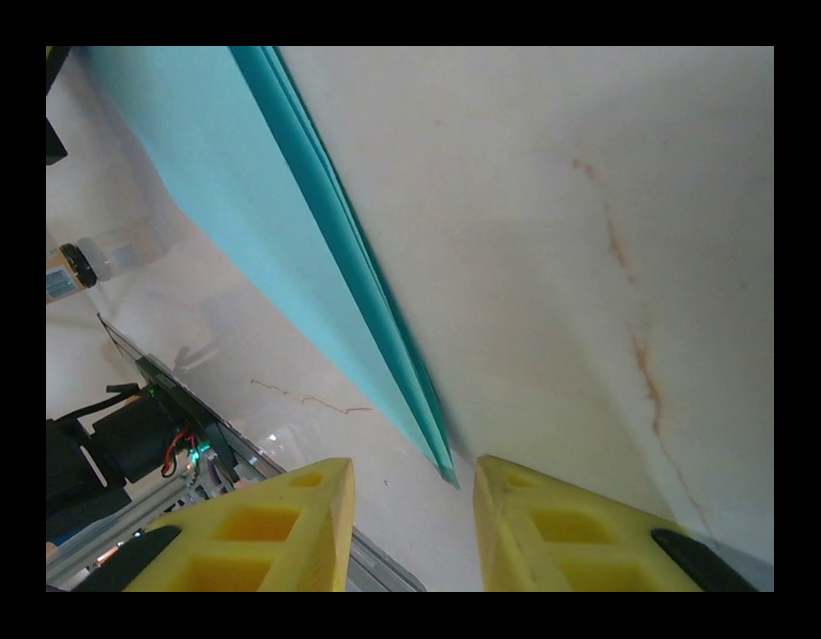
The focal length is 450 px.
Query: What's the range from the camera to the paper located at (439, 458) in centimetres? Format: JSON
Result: {"result_cm": 10.1}
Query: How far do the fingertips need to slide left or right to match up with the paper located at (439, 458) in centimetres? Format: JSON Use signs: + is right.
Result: {"right_cm": 0.6}
